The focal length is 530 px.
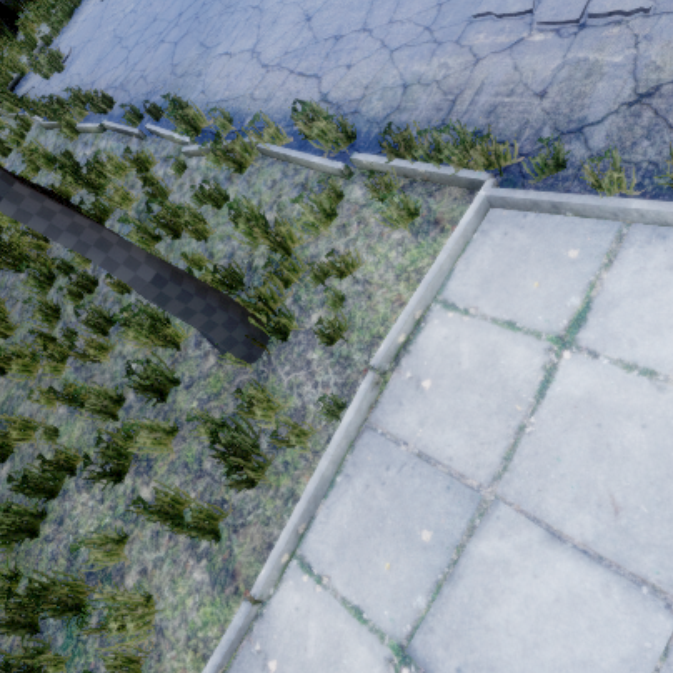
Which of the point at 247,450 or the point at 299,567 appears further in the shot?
the point at 247,450

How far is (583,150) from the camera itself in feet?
12.1

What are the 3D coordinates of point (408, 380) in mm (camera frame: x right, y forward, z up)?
(507, 3694, -301)

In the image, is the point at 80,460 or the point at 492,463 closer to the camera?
the point at 492,463

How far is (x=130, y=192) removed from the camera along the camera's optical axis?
23.2 ft

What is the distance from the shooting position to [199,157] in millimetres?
6799

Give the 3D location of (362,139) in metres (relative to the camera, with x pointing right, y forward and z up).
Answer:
(0.26, 5.11, 1.93)

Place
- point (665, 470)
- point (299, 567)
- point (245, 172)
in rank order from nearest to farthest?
point (665, 470), point (299, 567), point (245, 172)

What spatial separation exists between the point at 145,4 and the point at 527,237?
11.0 meters

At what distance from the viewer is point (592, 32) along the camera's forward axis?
408 cm

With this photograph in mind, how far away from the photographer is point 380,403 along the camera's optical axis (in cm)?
375

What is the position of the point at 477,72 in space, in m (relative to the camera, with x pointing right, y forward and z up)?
(1.25, 4.61, 2.35)

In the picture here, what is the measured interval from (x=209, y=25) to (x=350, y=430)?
7.81 m

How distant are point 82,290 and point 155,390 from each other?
244 centimetres

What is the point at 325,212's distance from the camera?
4723 millimetres

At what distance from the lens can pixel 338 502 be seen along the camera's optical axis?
361 centimetres

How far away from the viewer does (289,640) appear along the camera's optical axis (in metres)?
3.40

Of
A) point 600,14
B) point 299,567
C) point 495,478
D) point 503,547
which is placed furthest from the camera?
point 600,14

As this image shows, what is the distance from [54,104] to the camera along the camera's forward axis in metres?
10.4

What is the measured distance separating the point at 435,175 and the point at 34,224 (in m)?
2.86

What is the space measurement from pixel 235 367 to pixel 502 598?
9.18ft

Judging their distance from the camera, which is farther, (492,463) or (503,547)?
(492,463)

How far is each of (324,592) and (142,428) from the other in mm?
2093
